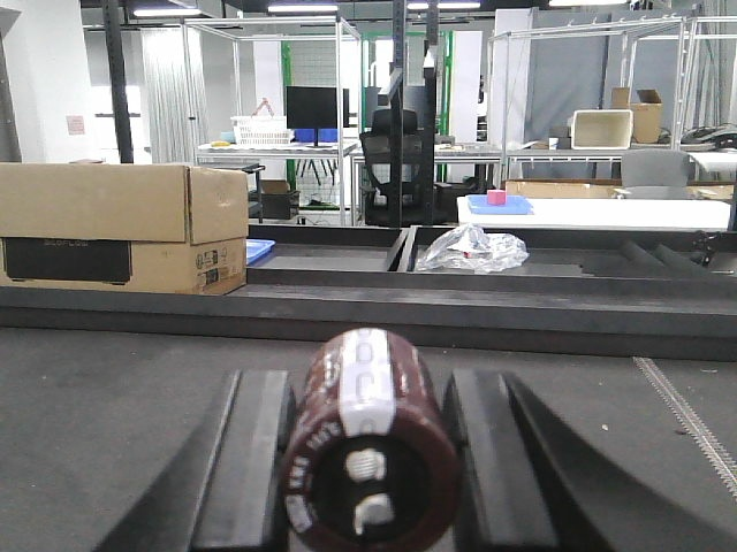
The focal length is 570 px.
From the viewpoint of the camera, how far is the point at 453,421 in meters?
0.098

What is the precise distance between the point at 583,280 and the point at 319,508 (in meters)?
1.074

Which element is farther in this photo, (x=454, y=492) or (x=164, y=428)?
(x=164, y=428)

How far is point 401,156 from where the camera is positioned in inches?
71.71

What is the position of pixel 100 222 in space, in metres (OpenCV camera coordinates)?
(-0.449, -0.059, 0.964)

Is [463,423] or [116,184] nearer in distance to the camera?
[463,423]

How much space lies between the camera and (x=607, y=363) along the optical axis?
852mm

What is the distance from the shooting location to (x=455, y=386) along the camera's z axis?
10.6 centimetres

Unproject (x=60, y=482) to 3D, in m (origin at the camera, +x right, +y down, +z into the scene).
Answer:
(-0.326, 0.239, 0.609)

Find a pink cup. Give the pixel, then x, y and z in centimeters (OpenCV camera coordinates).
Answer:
(495, 199), at (46.9, -21.3, 209.5)

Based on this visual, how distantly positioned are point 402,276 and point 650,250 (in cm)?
91.1

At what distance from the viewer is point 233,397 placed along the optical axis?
10.1 cm

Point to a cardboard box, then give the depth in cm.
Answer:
(116, 224), 96.1 cm

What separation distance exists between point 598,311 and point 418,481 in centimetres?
84.0

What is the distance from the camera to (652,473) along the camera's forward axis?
0.608 meters

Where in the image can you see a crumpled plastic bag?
(472, 248)

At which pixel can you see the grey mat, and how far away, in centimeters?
(116, 415), 73.5 centimeters

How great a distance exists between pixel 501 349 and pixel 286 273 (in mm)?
506

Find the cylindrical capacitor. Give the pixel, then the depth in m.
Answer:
(371, 461), 0.088 m

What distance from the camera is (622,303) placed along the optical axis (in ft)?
3.426

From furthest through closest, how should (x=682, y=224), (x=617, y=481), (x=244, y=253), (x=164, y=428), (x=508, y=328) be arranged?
1. (x=682, y=224)
2. (x=244, y=253)
3. (x=508, y=328)
4. (x=164, y=428)
5. (x=617, y=481)

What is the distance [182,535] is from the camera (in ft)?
0.230
